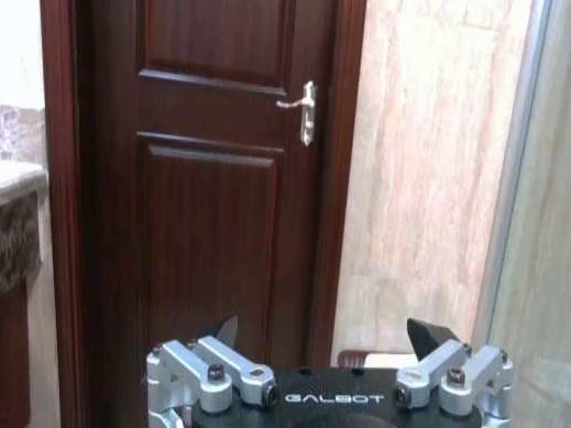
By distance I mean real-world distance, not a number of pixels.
Question: I want to know how far pixel (21,330) is from pixel (496,234). A rough figure will do.
Answer: ~1.44 m

Question: Pixel (436,76) is how far from the camera? A rough figure will do.
Answer: ~1.03 m

Question: How much more distant than pixel (6,168) is pixel (103,320)? A rough figure will do.
Answer: ~0.26 m

